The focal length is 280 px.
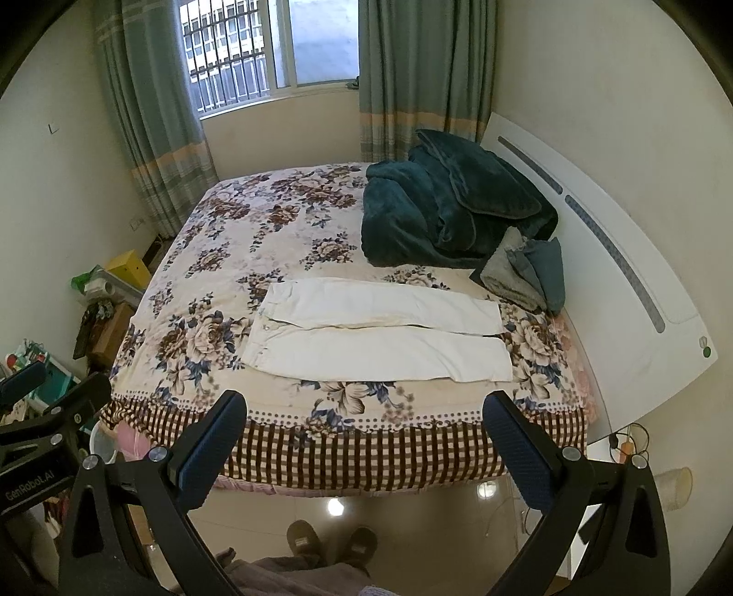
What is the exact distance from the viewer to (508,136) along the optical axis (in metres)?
1.238

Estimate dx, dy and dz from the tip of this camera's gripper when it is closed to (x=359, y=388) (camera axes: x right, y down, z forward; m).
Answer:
(-0.010, 0.172, 0.647)

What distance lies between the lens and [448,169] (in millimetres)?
1009

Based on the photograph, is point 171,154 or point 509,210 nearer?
point 509,210

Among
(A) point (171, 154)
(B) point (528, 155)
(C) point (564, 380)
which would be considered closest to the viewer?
(C) point (564, 380)

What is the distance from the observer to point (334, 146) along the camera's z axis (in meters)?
1.725

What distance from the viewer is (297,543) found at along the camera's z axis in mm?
798

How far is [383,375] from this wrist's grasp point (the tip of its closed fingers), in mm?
683

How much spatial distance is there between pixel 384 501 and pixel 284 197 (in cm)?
155.1

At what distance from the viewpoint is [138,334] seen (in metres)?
0.920

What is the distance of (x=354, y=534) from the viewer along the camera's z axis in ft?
2.835

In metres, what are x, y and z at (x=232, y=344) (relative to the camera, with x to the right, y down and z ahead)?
(-0.437, 0.102, 0.869)

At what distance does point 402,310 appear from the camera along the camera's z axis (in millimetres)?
937

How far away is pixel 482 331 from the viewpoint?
0.880 meters

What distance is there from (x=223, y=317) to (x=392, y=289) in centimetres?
62.1

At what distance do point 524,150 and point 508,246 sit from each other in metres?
0.712

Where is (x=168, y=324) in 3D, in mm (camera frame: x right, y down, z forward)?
(-773, 41, 928)

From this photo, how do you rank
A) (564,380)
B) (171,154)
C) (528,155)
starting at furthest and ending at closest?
(171,154), (528,155), (564,380)

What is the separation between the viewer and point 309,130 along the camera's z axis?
1624 mm

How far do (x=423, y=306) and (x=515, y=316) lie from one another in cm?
34.6

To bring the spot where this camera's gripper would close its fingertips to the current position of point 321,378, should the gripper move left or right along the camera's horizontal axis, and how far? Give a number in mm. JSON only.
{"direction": "left", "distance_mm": 119}

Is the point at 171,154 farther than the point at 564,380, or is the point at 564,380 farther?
the point at 171,154

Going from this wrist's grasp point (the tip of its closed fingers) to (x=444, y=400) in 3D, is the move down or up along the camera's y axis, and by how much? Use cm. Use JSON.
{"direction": "down", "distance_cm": 20.4}

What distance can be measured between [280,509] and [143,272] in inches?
71.74

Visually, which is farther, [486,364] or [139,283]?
[139,283]

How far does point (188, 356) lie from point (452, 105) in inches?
77.53

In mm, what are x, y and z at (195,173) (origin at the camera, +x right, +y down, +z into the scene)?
(-1305, -1098, 1713)
